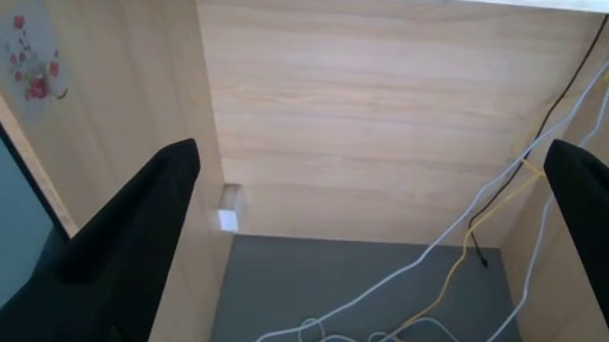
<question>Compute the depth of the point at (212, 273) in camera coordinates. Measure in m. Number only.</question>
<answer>1.144</answer>
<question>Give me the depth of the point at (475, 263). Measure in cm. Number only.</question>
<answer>129.2</answer>
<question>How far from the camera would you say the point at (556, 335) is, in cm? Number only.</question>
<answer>100.6</answer>
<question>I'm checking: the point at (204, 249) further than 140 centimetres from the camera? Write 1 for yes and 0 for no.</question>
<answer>0</answer>
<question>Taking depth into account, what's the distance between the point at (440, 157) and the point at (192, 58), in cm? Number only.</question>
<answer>60.3</answer>
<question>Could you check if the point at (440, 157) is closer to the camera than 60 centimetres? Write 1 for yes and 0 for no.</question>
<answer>0</answer>
